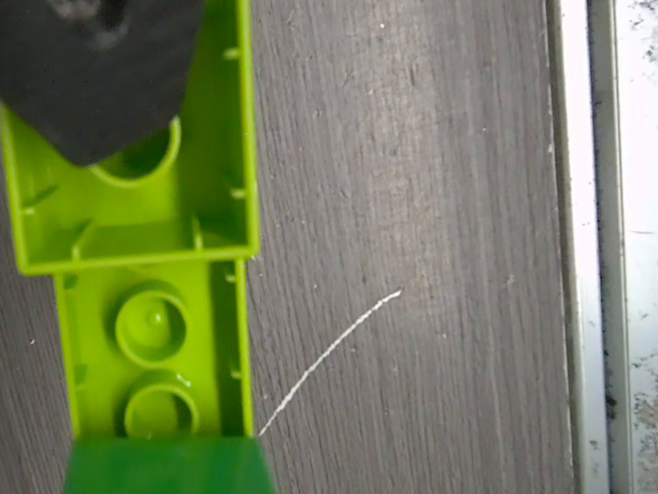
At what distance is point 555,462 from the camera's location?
11.00 inches

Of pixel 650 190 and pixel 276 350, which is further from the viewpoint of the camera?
pixel 650 190

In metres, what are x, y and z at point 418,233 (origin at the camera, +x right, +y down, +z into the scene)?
(0.030, -0.005, 0.243)

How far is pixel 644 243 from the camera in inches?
10.50

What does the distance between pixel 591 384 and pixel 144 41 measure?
9.95 inches

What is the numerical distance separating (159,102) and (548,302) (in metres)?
0.220

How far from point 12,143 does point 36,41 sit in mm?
22

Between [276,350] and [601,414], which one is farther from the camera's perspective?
[601,414]

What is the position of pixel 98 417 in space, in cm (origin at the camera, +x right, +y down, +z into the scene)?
(-3.9, 2.7, 9.3)

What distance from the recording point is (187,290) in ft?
0.301

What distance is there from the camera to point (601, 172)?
0.258 m

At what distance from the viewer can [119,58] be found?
0.063 m

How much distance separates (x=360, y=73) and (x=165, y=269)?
15.1cm

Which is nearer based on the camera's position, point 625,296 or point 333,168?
point 333,168

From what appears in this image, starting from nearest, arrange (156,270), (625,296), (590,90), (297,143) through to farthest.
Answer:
(156,270), (297,143), (590,90), (625,296)

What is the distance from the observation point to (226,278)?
9.1 centimetres

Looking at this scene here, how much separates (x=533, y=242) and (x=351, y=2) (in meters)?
0.111

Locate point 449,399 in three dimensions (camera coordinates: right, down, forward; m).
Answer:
(0.044, 0.058, 0.261)

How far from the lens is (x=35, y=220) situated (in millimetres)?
78

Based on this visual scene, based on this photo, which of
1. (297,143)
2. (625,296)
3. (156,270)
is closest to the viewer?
(156,270)

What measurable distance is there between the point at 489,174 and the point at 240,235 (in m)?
0.178

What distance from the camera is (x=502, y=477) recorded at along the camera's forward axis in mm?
275

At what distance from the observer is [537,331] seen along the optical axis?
0.869 feet
